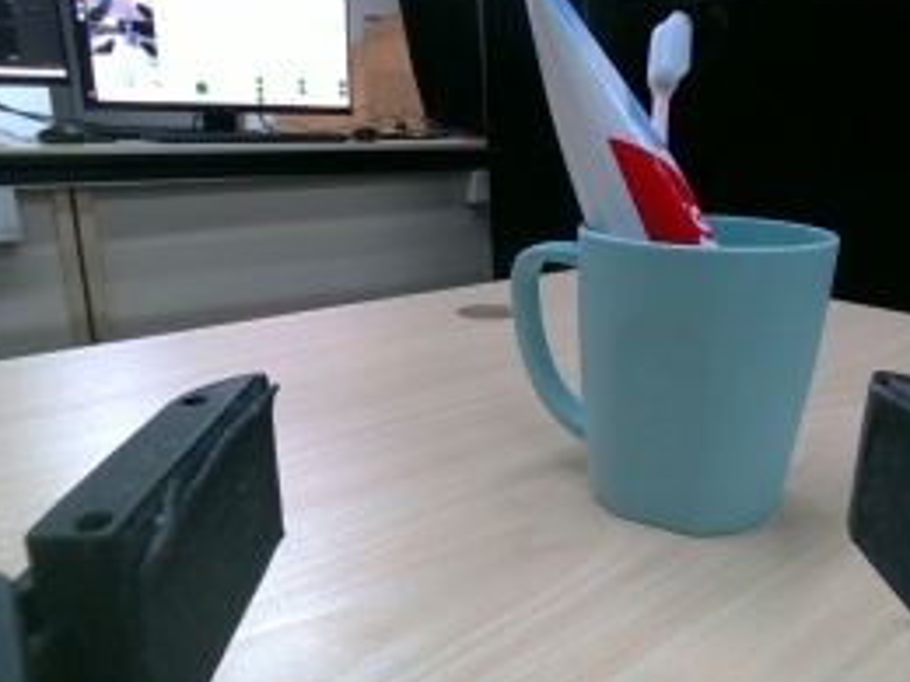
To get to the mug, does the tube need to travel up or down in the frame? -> down
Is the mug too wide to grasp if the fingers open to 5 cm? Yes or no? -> Yes
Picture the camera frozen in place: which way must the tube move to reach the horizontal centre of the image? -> left
